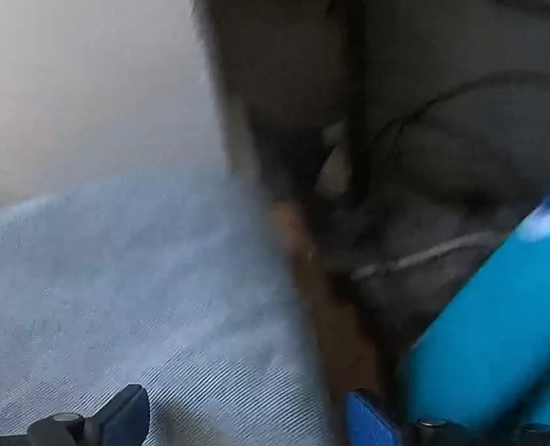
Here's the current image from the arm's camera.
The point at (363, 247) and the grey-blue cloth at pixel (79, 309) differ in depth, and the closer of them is the grey-blue cloth at pixel (79, 309).
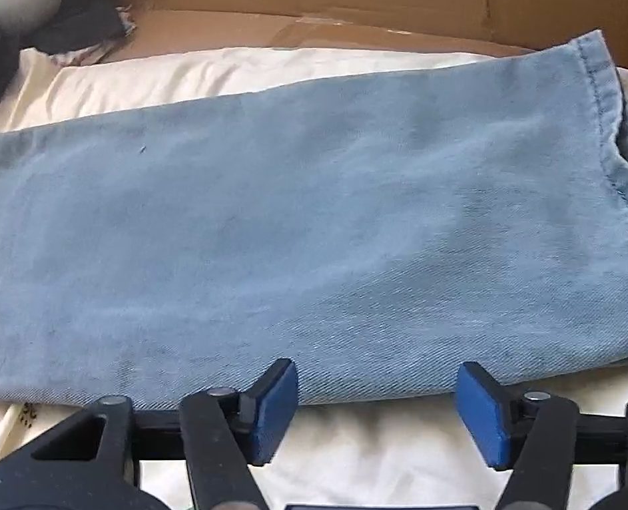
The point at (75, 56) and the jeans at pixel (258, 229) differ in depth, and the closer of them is the jeans at pixel (258, 229).
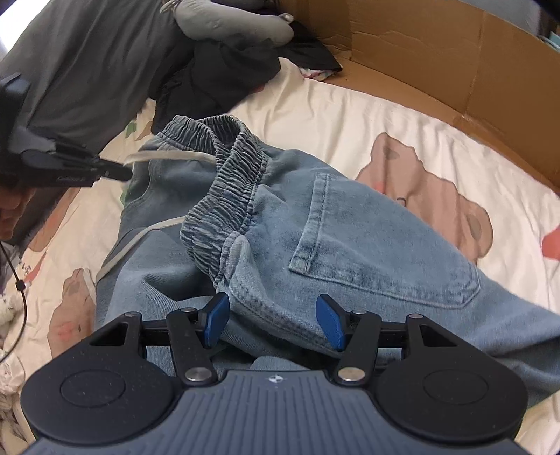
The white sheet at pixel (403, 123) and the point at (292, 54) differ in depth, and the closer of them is the white sheet at pixel (403, 123).
